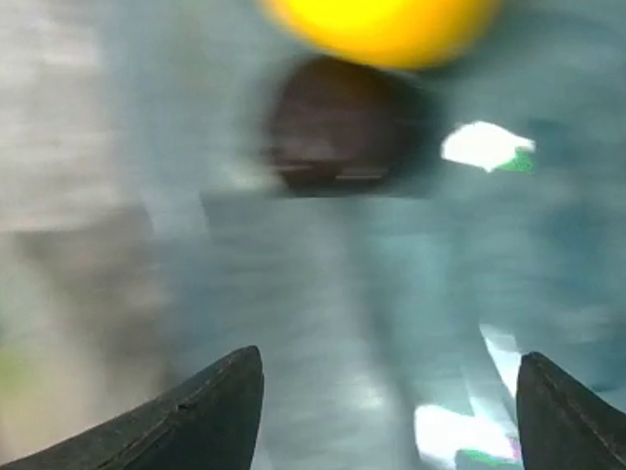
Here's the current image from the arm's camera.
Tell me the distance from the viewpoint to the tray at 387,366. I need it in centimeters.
The tray at 387,366 sits about 28.4 centimeters away.
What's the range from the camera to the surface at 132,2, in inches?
13.2 inches or so.
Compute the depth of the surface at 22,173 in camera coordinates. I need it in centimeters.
Roughly 38.4 centimeters.
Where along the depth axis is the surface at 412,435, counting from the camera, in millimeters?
Maybe 280 millimeters.
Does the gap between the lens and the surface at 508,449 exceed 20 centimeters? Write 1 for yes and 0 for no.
1
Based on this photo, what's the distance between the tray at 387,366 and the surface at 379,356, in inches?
Estimated: 0.2 inches.
